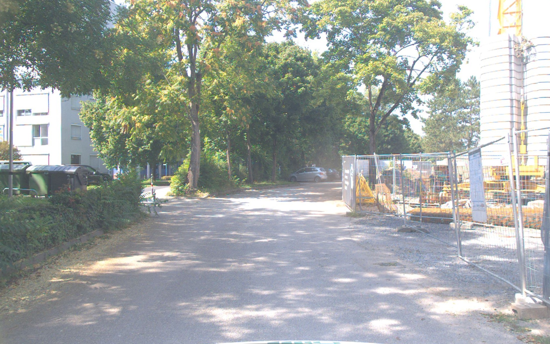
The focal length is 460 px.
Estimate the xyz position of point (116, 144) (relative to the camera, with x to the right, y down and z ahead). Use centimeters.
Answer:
(-1269, -184, 3595)

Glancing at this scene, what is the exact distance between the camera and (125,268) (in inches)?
278

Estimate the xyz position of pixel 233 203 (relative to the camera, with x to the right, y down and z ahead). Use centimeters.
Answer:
(-196, 140, 1972)

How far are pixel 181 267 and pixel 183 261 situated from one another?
461mm

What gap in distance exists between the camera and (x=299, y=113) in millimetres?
34439

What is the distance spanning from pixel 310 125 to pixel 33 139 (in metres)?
32.1

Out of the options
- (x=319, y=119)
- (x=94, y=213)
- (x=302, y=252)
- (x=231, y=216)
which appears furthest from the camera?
(x=319, y=119)

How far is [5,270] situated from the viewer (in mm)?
5971

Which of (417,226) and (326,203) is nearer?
(417,226)

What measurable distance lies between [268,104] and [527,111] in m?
16.9

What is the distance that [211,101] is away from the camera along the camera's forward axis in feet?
86.7

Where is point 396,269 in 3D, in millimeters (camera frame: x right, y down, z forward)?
(1927, 1572, 7647)

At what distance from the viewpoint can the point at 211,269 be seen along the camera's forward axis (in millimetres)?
7239

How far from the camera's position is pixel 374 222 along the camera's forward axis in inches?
543

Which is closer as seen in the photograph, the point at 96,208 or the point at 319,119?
the point at 96,208

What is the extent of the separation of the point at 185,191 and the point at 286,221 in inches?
390

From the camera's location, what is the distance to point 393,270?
757cm

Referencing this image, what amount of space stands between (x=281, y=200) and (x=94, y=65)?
14.0 meters

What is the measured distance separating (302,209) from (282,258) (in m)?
9.57

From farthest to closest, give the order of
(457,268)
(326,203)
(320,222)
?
(326,203), (320,222), (457,268)

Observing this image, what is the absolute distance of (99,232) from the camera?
32.6 ft

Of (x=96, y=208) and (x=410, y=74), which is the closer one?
(x=96, y=208)

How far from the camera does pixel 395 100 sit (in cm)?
2761
